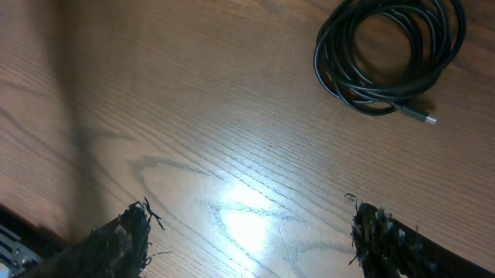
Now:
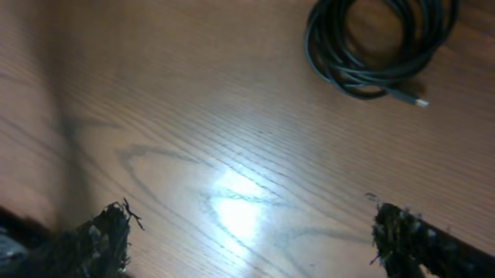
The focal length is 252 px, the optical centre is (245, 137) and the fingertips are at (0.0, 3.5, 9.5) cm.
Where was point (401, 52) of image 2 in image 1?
[409, 70]
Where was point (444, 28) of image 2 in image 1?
[452, 47]
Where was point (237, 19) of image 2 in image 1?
[248, 36]
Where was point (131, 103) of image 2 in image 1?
[143, 116]
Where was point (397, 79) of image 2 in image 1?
[406, 97]
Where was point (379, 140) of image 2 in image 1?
[388, 155]
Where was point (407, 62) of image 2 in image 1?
[416, 80]
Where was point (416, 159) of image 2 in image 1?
[426, 175]
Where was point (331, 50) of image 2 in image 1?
[340, 67]
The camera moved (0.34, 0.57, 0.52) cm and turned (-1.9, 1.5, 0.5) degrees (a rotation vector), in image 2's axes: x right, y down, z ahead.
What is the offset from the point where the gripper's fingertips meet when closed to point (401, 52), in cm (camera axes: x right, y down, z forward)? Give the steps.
Same point in image 1: (409, 70)
Lens distortion: small
Without the rotation = (409, 70) rotated by (1.9, -1.5, -0.5) degrees = (401, 61)
Disparity in y = 61 − 52 = 9 px, too small to triangulate
Estimated depth ≈ 21.2 cm
Right of the camera ≈ 13.3 cm
Down from the camera ≈ -7.2 cm
Offset = (right, down, depth) − fingertips = (13.3, -7.2, 21.2) − (0.0, 3.5, 9.5) = (13.3, -10.7, 11.7) cm
Between the fingers? no
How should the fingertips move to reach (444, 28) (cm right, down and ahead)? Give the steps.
Same point in image 1: (452, 47)
Lens distortion: small
Without the rotation = (452, 47) rotated by (1.9, -1.5, -0.5) degrees = (443, 38)
Disparity in y = 38 − 28 = 10 px
Pixels from centre = 38 − 137 = -99 px
Depth = (focal length × move down − pixels from centre × move ahead) / disparity = (252 × 0.57 − (-99) × 0.52) / 10 = (143.64 − (-51.48)) / 10 = 195.12 / 10 = 19.5 cm
Right of the camera ≈ 15.6 cm
Down from the camera ≈ -8.7 cm
Offset = (right, down, depth) − fingertips = (15.6, -8.7, 19.5) − (0.0, 3.5, 9.5) = (15.6, -12.2, 10.0) cm
Between the fingers? no
